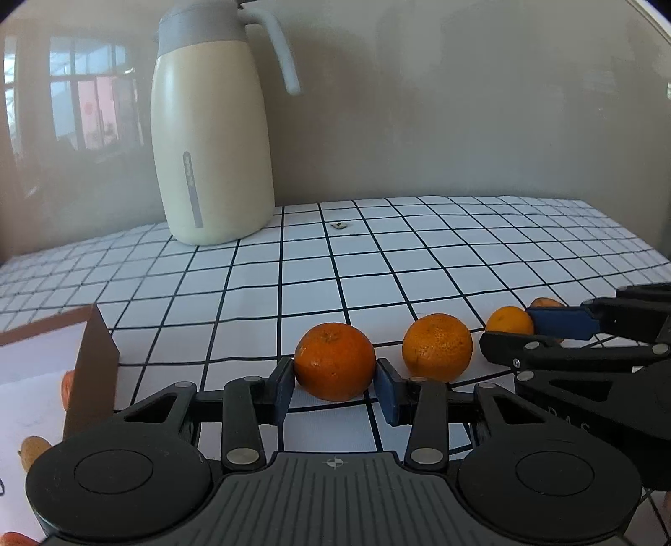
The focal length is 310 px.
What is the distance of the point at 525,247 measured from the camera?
1.006 feet

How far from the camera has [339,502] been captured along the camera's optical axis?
0.048 metres

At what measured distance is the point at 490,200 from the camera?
1.409 ft

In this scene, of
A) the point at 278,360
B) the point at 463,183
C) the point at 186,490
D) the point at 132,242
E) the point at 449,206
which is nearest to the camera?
the point at 186,490

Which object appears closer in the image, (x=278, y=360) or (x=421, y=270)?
(x=278, y=360)

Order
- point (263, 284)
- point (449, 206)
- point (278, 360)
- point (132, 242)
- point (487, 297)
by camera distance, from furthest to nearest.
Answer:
1. point (449, 206)
2. point (132, 242)
3. point (263, 284)
4. point (487, 297)
5. point (278, 360)

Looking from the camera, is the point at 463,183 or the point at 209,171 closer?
the point at 209,171

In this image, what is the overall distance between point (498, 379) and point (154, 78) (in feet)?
1.334

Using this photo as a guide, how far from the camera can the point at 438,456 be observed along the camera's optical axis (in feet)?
0.201

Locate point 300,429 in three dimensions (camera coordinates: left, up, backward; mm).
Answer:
(18, -71, -150)

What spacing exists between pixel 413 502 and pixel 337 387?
9.1cm

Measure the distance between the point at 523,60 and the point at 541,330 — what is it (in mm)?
461

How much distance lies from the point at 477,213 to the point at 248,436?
1.329 feet

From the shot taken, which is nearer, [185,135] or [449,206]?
[185,135]

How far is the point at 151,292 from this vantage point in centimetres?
25.5

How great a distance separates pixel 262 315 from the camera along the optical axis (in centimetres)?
22.7

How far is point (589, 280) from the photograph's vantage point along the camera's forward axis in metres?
0.250

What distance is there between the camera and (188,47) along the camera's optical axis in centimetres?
21.1

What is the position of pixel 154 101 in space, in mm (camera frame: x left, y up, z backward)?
(190, 197, -244)

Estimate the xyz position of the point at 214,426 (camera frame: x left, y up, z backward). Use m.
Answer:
(0.065, -0.072, -0.147)

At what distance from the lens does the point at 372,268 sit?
27.5cm

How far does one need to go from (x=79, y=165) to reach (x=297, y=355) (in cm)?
48.1

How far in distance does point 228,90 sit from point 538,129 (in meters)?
0.482
